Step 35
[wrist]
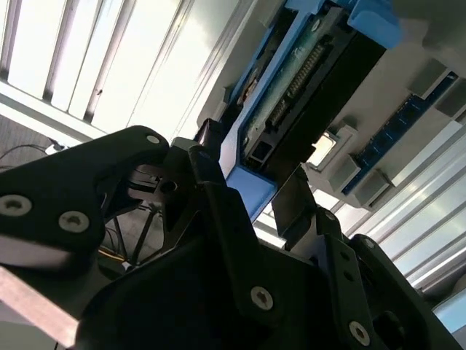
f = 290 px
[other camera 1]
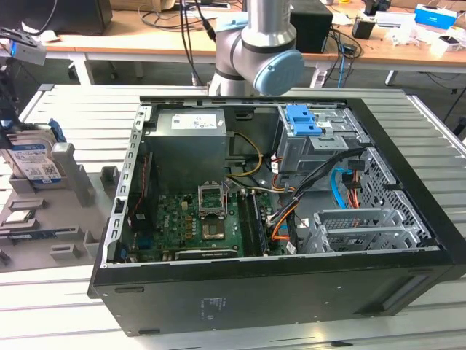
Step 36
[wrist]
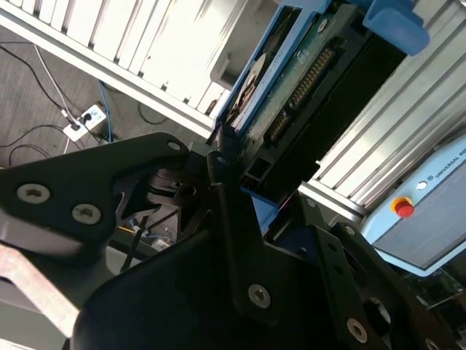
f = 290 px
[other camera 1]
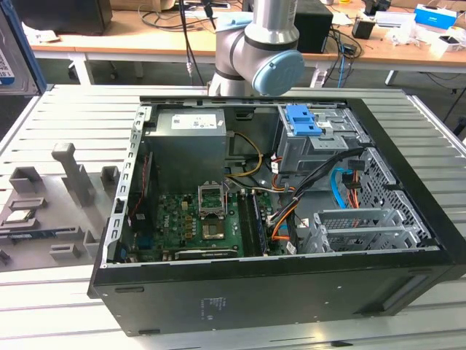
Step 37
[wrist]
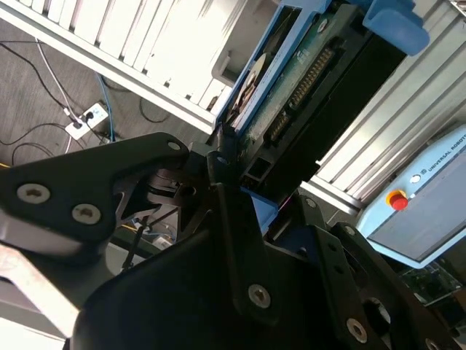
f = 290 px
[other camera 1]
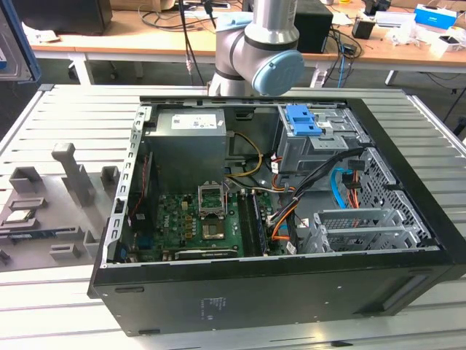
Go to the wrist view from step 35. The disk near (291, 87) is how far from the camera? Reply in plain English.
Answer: Estimated at 4.4 inches.
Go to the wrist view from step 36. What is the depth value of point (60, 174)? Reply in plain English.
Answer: Somewhere near 2.9 inches.
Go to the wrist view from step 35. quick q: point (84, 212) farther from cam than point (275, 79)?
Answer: no
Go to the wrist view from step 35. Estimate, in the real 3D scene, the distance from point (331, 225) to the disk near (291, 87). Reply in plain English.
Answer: Straight line: 2.3 inches.
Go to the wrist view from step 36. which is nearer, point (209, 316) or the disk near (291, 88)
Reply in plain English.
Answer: The nearer one is point (209, 316).
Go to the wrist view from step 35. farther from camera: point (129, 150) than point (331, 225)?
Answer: no
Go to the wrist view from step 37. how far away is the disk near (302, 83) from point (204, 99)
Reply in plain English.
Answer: Roughly 15.7 inches in a straight line.
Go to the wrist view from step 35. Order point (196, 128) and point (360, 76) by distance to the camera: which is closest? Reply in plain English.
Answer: Looks like point (360, 76).
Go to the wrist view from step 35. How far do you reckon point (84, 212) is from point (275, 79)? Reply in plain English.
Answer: Close to 4.2 inches.
